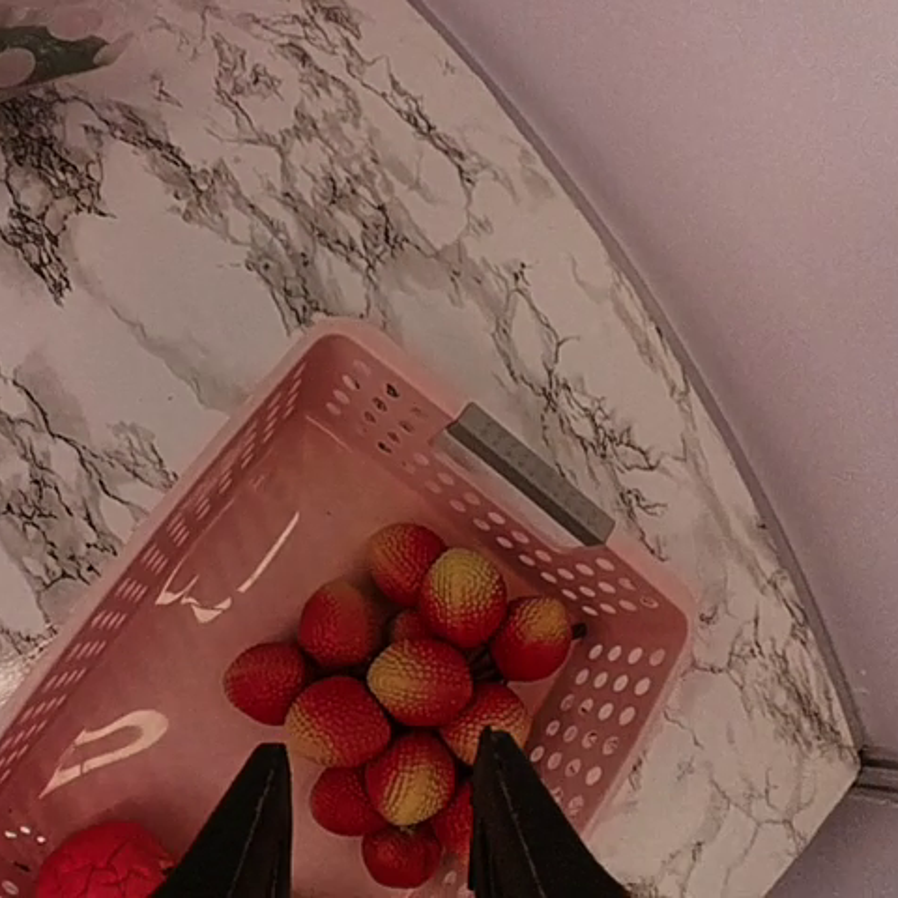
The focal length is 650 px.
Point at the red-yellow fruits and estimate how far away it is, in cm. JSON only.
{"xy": [421, 680], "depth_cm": 22.6}
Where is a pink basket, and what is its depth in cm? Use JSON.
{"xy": [348, 401], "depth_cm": 28.0}
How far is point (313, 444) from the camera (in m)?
0.31
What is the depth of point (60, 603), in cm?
26.4
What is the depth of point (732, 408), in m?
0.39
